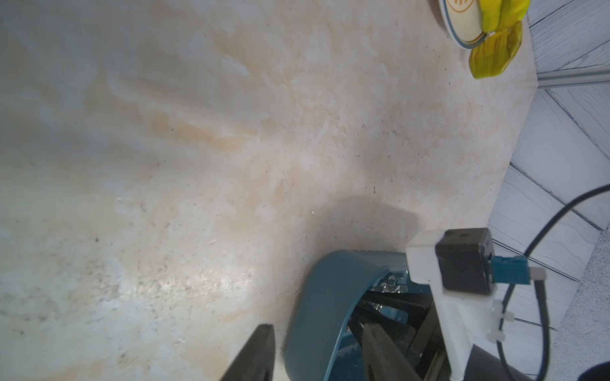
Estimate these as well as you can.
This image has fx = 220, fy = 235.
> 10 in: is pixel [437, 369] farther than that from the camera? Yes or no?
no
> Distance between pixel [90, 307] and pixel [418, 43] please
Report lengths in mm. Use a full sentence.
Measured in 3D, the distance from pixel [90, 307] to pixel [418, 43] is 338 mm.
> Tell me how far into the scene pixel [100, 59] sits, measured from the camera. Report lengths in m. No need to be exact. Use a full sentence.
The distance from the camera to pixel [100, 59] is 0.11 m.
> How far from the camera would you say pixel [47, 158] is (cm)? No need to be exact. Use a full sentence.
Measured from the camera, pixel [47, 158] is 10 cm away.
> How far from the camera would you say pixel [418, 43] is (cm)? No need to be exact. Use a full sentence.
The camera sees pixel [418, 43] at a depth of 24 cm.
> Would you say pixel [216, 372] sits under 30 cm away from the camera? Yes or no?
yes
